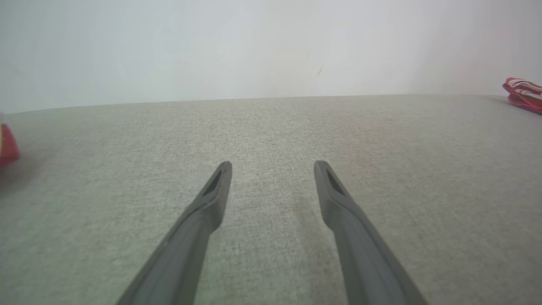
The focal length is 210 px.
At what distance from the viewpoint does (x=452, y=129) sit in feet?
0.73

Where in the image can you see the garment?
(524, 94)

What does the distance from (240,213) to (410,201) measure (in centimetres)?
10.7

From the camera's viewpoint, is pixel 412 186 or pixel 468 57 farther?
pixel 468 57

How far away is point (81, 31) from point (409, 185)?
52.8 cm

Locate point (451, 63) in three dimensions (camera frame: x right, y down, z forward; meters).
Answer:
(0.469, -0.261, 0.518)

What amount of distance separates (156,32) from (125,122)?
0.26 m

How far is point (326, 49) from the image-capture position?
438 mm

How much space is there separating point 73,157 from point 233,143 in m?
0.12

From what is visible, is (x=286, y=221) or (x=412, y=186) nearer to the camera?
(x=286, y=221)

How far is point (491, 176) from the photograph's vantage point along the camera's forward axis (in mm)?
154

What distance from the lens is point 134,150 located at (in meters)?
0.16

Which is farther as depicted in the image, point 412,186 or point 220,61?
point 220,61

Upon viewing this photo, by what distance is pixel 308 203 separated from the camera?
12.3cm

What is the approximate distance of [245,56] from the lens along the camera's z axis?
413 millimetres

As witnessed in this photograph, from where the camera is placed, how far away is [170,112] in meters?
0.23

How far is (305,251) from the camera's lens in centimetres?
10.0

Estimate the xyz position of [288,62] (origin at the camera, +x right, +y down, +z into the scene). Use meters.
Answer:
(0.036, -0.214, 0.437)
